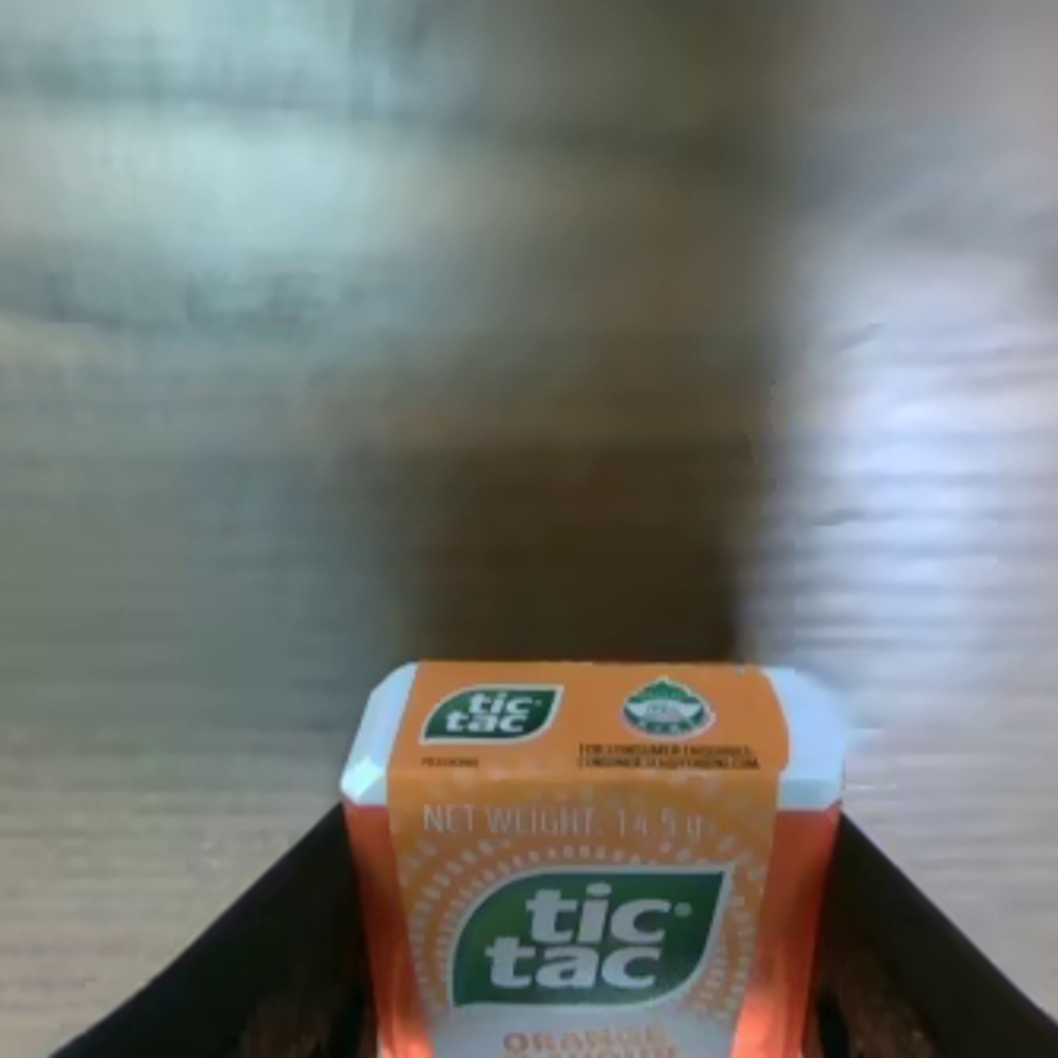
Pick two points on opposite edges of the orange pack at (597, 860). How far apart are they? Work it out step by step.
Real span ≈ 3.5 cm
Edges: (356, 860), (828, 860)
Apparent span = 828 − 356 = 472 px
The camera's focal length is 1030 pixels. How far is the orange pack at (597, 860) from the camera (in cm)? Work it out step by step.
Depth = focal length × real span ÷ apparent span = 1030 × 3.5 ÷ 472 = 7.6 cm
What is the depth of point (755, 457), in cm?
10.3
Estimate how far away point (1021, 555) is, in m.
0.107
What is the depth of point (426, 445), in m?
0.101
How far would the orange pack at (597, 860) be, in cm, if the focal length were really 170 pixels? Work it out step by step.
Depth = focal length × real span ÷ apparent span = 170 × 3.5 ÷ 472 = 1.3 cm
